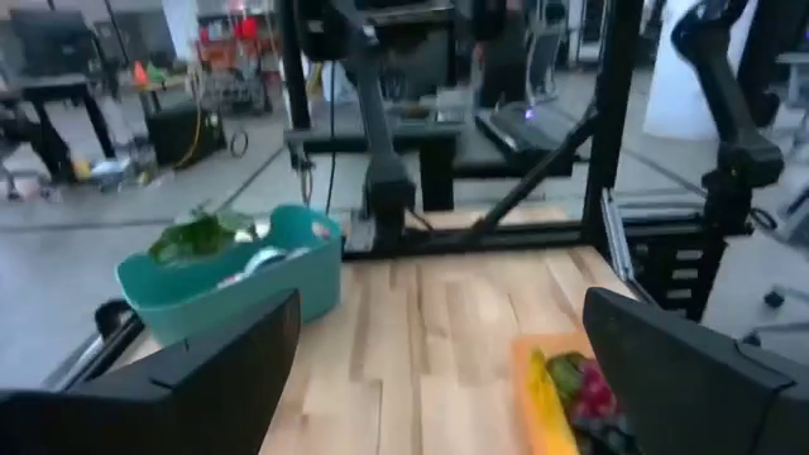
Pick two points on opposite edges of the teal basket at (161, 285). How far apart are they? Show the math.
Real size ≈ 24.5 cm
Opposite edges: (139, 315), (340, 248)
Apparent size = sqrt((340 - 139)^2 + (315 - 248)^2) = 212 px
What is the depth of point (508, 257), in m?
0.721
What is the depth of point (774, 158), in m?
0.657
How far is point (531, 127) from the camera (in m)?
1.137
